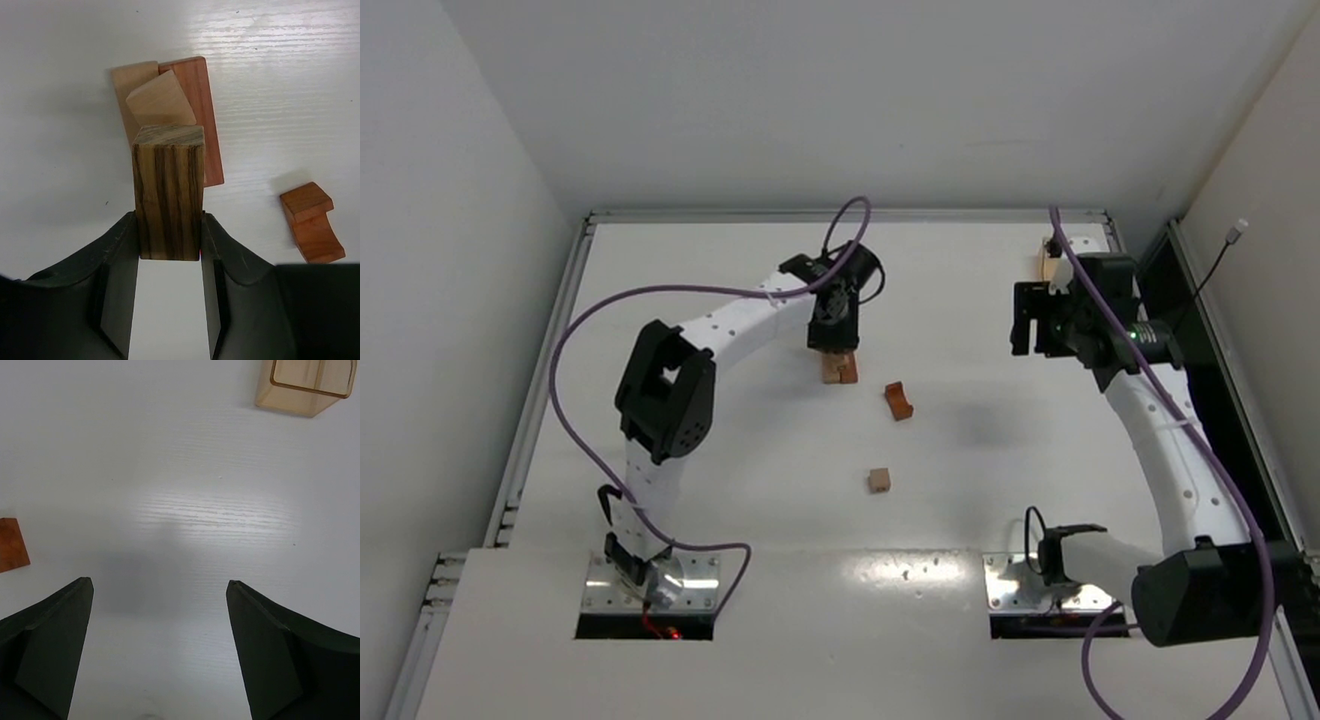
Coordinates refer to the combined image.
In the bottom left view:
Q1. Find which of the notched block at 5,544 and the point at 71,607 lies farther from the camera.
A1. notched block at 5,544

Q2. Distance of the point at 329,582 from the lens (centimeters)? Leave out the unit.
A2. 36.9

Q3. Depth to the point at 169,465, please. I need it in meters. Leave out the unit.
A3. 0.353

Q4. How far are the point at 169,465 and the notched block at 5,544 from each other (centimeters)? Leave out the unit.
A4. 21.8

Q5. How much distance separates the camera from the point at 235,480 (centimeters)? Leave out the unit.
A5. 35.8

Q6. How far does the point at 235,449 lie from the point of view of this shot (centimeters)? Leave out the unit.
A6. 35.6

